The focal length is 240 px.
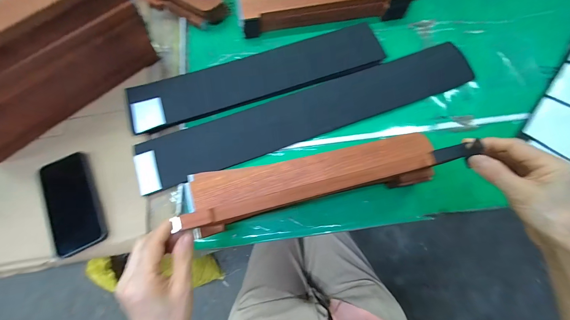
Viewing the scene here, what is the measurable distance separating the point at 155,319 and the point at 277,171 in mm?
205

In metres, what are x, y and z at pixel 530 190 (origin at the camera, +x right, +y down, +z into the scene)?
(0.232, 0.029, 0.226)

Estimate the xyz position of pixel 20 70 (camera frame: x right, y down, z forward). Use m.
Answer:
(-0.399, -0.135, 0.363)

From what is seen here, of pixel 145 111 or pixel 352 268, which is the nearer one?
pixel 145 111

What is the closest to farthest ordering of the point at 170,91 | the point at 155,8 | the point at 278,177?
the point at 278,177
the point at 170,91
the point at 155,8

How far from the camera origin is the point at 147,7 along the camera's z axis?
1.823ft

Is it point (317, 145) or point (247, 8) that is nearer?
point (317, 145)

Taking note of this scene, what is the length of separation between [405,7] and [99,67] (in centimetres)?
61.1

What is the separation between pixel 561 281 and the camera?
0.23 metres

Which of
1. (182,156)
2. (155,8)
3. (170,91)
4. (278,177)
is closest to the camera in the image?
(278,177)

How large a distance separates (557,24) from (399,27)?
335 mm

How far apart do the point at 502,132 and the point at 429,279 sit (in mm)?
802

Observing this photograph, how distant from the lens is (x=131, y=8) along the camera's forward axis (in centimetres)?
39.9

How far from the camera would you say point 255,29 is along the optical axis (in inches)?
19.78

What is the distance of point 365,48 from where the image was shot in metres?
0.47

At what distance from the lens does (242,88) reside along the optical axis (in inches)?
18.20

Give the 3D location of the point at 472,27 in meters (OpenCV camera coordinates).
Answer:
(0.391, -0.276, 0.499)

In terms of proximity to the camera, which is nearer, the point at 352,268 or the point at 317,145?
the point at 317,145

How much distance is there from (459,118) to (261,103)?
362 mm

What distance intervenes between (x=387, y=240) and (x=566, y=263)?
881 mm

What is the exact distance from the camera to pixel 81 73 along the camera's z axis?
435mm

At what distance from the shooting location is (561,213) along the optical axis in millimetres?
216

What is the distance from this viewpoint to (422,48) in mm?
483
